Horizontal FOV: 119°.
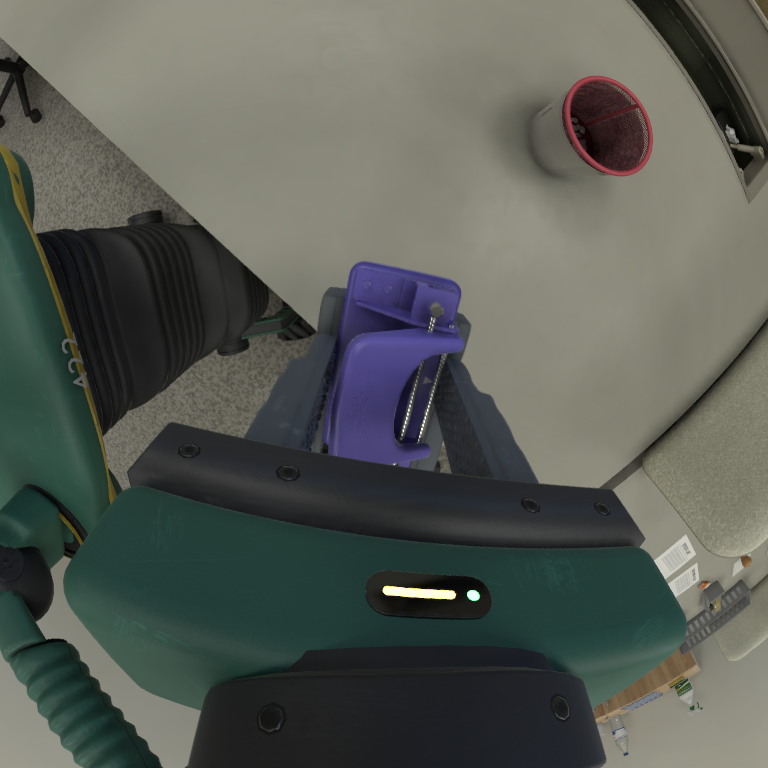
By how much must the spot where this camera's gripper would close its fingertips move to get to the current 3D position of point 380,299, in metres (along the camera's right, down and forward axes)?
(-0.003, -0.030, -0.022)

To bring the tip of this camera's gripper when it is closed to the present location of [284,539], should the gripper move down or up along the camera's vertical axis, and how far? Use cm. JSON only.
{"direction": "down", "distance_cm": 3.2}

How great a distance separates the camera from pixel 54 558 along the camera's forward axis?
314 mm

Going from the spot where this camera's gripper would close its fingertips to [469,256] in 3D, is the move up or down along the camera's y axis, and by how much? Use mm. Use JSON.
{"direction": "up", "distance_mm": 119}

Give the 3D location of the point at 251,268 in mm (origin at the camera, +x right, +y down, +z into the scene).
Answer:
(-136, -118, 350)

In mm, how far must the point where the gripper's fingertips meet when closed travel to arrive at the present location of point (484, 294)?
222

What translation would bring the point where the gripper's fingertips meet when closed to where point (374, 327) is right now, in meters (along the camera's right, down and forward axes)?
(-0.006, -0.019, -0.014)

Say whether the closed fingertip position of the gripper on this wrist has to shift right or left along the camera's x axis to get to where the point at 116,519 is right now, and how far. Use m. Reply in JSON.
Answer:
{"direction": "left", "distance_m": 0.043}

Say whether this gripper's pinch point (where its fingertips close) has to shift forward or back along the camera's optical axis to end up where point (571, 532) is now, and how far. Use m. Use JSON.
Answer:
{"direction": "back", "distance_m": 0.120}

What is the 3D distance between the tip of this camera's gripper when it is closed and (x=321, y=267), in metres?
0.208

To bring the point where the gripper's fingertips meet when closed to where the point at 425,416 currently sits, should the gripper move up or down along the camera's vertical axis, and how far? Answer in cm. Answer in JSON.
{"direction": "down", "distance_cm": 2.3}

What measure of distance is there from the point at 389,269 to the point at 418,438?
0.262 ft

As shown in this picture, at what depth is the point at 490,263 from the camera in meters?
0.350

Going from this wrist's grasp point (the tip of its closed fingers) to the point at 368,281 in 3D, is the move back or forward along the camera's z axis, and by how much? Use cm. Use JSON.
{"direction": "back", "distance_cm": 2.6}

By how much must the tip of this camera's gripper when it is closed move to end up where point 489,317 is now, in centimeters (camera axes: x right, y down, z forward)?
(10.9, -6.2, 18.8)

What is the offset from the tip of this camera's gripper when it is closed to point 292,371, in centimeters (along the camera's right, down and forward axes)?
(-3.5, 0.3, -5.3)

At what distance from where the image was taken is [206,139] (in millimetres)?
290

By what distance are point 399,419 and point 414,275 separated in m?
0.074

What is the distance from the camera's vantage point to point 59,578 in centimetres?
102.4

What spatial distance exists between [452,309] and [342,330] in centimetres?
5.3
